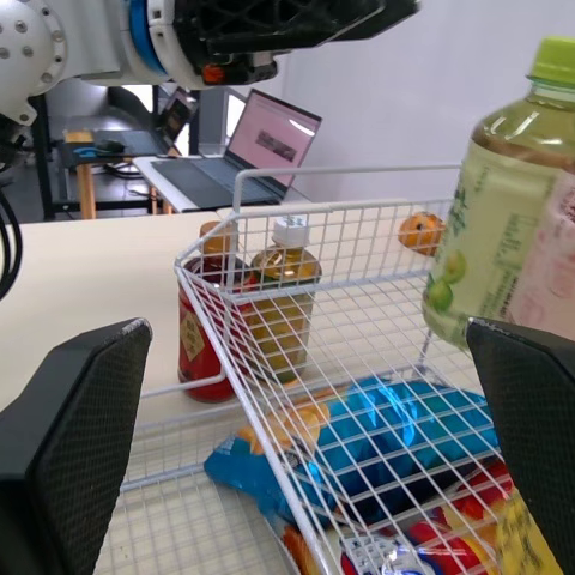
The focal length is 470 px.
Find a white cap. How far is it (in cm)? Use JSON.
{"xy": [290, 230], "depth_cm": 36.6}
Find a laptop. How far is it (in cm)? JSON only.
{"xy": [274, 134], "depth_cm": 113.3}
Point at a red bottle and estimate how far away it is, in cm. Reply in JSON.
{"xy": [199, 362], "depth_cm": 38.3}
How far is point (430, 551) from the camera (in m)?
0.231
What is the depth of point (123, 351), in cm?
8.5
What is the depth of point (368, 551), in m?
0.236
